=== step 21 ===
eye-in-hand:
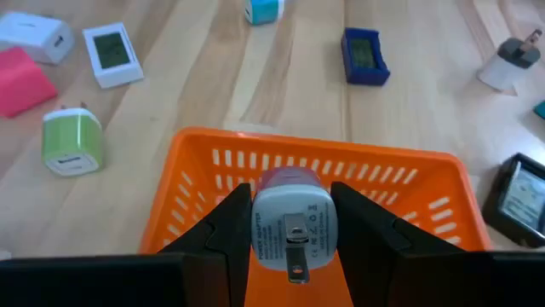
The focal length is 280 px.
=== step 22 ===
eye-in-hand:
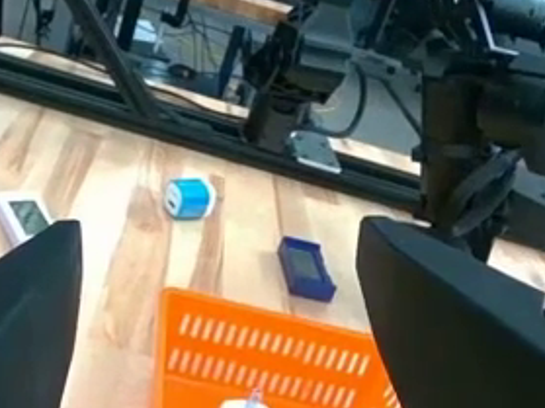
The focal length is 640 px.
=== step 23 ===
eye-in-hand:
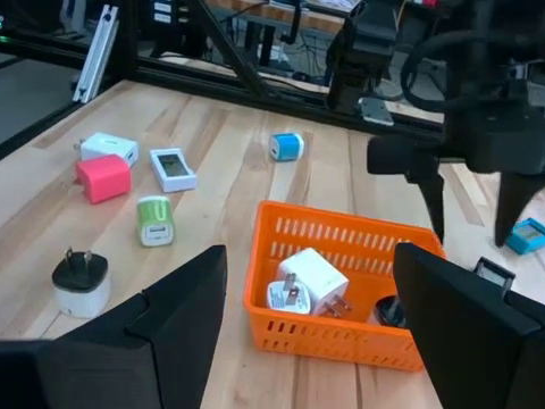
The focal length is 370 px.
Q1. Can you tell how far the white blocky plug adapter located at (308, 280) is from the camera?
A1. 28.5 centimetres.

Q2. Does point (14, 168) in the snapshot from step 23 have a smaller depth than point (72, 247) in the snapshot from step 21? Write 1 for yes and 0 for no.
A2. 0

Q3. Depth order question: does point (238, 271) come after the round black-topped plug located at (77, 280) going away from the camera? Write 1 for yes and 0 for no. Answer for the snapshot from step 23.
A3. 1

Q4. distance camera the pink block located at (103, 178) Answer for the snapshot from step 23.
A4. 34.4 centimetres.

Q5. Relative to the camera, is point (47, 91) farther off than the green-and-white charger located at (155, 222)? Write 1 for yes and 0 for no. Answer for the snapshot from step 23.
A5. 1

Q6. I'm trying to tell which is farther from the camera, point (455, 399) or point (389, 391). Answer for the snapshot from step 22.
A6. Point (389, 391).

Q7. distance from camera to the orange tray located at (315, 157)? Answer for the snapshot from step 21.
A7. 15.4 centimetres.

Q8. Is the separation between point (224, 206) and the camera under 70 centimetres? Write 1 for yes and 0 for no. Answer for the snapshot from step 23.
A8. 1

